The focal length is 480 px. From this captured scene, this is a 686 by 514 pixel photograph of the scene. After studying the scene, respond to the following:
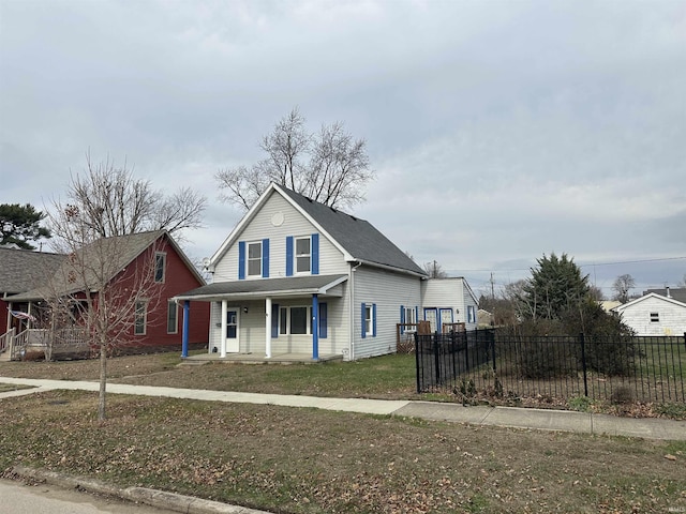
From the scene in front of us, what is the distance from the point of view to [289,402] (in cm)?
1012

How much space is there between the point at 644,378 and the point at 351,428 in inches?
359

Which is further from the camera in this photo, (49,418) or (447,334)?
(447,334)

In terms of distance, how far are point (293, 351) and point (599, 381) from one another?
1205 centimetres

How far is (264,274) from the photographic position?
21766mm

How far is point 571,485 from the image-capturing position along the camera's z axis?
495cm

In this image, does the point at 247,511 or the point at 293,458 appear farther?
the point at 293,458

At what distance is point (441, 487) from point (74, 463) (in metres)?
4.73

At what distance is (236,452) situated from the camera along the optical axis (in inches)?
251

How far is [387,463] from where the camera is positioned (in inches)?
228

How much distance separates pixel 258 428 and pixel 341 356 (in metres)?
11.4

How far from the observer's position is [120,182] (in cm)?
1270

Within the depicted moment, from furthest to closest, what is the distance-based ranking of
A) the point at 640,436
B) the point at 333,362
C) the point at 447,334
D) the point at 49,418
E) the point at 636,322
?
the point at 636,322, the point at 333,362, the point at 447,334, the point at 49,418, the point at 640,436

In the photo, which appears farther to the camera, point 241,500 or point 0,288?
point 0,288

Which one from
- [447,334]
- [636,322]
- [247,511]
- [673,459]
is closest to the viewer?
[247,511]

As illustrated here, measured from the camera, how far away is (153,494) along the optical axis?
5.16 metres

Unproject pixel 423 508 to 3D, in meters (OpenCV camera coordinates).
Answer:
(0.77, 2.38, 4.55)

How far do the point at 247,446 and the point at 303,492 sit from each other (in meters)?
1.89

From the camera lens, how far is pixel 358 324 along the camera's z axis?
64.4 ft

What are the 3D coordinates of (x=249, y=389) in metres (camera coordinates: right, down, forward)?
(-2.35, 3.32, 12.05)

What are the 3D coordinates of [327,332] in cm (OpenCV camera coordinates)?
(-64, 309, 1962)

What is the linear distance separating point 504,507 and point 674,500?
1628mm

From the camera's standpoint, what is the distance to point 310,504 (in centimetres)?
473
